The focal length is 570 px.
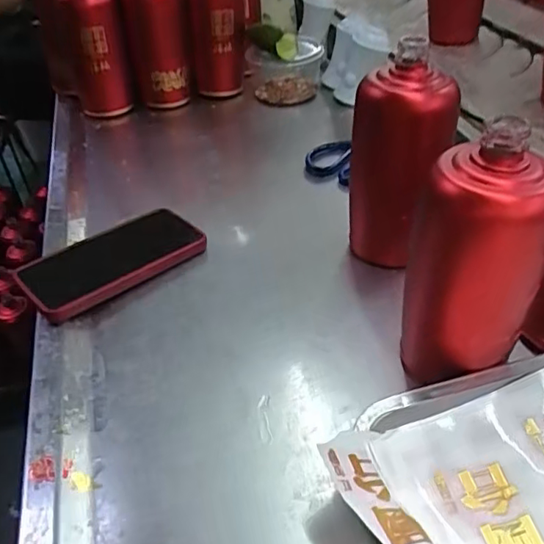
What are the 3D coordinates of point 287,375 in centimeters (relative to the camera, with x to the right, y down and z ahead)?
(1.2, 7.9, 43.5)

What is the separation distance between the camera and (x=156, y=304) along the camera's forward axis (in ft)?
1.681

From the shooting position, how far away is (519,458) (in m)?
0.360

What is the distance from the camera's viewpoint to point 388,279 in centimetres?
53.1

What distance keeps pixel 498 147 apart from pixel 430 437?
0.186m

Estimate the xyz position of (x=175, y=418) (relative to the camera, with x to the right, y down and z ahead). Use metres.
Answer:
(-0.069, 0.105, 0.408)

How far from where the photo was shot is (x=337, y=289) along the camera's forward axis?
21.12 inches

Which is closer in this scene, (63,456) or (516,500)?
(516,500)

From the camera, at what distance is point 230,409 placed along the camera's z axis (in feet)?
1.354

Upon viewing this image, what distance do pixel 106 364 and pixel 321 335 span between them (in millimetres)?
176

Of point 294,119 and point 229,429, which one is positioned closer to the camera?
point 229,429

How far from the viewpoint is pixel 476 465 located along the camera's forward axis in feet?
1.181

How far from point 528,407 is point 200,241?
0.320 metres

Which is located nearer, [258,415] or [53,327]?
[258,415]

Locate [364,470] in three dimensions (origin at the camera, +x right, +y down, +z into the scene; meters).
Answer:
(0.055, 0.118, 0.339)

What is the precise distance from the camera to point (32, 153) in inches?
72.03

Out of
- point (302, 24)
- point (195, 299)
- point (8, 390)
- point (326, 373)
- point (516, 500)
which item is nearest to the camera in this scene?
point (516, 500)

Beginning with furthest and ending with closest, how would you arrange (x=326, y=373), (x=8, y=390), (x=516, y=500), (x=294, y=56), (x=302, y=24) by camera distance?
(x=8, y=390), (x=302, y=24), (x=294, y=56), (x=326, y=373), (x=516, y=500)

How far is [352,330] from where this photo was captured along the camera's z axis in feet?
1.573

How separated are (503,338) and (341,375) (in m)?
0.121

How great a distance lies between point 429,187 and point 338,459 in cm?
17.6

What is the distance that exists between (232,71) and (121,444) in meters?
0.694

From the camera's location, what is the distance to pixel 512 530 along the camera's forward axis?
328mm
